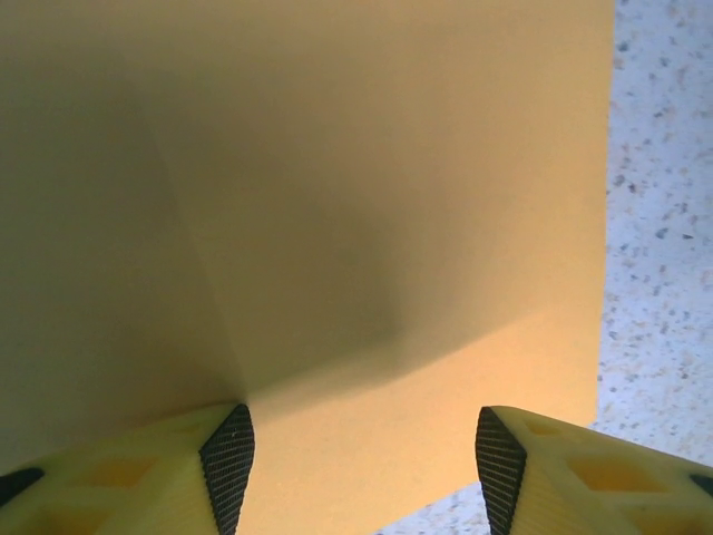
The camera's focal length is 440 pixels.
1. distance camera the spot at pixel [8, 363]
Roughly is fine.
About 7 centimeters from the camera.
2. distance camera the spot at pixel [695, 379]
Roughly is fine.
About 15 centimeters from the camera.
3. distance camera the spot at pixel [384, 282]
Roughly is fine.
About 10 centimeters from the camera.
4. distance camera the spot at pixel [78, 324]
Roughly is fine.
About 8 centimeters from the camera.
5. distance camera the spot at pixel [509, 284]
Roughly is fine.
About 11 centimeters from the camera.
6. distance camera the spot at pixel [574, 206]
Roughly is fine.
About 11 centimeters from the camera.
